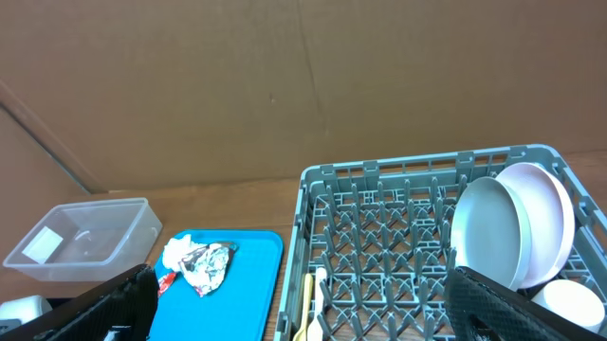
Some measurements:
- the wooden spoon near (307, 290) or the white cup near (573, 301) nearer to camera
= white cup
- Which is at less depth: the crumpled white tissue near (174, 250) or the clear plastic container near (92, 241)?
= crumpled white tissue
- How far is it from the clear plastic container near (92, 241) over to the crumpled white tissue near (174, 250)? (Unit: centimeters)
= 33.3
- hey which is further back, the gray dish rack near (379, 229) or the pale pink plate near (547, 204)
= gray dish rack
